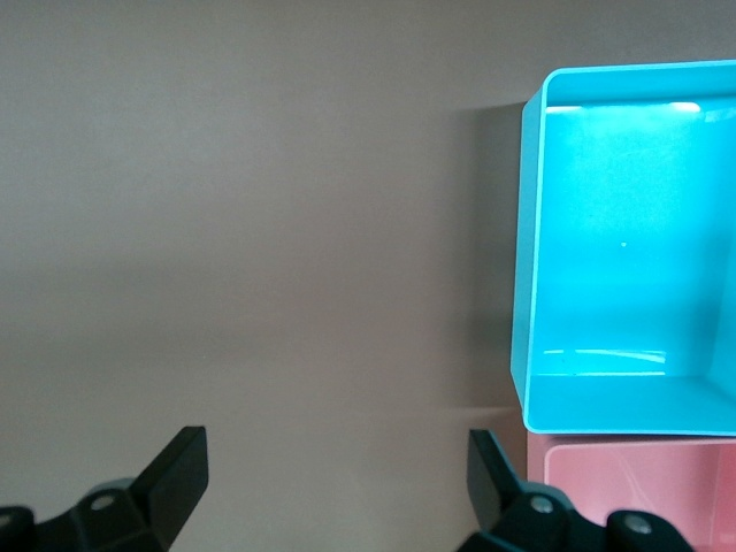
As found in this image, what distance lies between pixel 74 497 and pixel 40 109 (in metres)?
0.493

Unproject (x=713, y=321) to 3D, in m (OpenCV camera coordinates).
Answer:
(0.370, 0.047, 0.476)

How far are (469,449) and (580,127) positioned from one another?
1.326 ft

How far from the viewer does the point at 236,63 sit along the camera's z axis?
44.4cm

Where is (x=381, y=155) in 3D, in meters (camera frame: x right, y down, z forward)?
(0.011, -0.125, 0.457)

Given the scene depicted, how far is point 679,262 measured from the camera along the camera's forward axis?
465 millimetres

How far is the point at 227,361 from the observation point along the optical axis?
527 millimetres

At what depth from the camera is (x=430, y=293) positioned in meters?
0.491

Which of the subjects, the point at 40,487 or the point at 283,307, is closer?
the point at 283,307

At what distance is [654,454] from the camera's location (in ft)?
1.707

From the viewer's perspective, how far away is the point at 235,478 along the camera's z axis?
1.865ft

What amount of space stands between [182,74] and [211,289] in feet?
0.747

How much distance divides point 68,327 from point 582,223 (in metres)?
0.599

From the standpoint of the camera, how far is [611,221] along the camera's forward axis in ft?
1.510

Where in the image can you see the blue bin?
(627, 405)

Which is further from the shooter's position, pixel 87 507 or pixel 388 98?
pixel 388 98

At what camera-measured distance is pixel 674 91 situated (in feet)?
1.314

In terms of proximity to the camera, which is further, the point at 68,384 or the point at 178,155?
the point at 68,384
